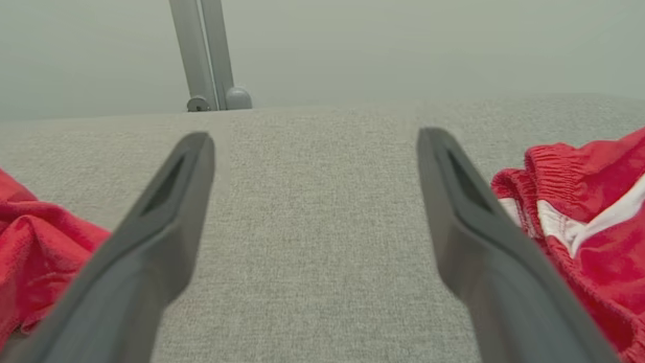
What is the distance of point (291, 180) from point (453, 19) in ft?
1.54

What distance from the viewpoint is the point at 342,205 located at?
0.35 m

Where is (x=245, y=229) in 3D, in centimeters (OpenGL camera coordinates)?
(-4.9, -3.0, -33.1)

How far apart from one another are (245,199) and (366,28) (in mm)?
460

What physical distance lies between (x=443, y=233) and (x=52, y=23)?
79.4cm

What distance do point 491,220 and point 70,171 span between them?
38.3 cm

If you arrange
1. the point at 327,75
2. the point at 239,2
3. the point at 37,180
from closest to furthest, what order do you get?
the point at 37,180 → the point at 239,2 → the point at 327,75

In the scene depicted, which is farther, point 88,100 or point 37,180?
point 88,100

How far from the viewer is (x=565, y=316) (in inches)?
2.84

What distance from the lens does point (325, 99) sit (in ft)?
2.63

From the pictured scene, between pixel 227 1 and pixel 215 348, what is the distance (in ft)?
1.87

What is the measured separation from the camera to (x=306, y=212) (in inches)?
13.42

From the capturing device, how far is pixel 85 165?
0.40 meters

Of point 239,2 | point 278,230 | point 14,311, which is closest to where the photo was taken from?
point 14,311

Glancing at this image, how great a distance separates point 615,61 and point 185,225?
0.83 meters

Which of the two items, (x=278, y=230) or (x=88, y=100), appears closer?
(x=278, y=230)

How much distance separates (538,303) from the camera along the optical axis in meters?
0.07

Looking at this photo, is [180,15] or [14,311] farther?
[180,15]

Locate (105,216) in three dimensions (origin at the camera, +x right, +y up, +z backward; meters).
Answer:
(-0.146, -0.023, -0.345)

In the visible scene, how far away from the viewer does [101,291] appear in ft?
0.24

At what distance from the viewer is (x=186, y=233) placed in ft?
0.29

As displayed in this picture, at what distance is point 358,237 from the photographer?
0.32 metres

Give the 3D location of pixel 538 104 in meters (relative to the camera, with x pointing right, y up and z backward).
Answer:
(0.194, 0.070, -0.469)
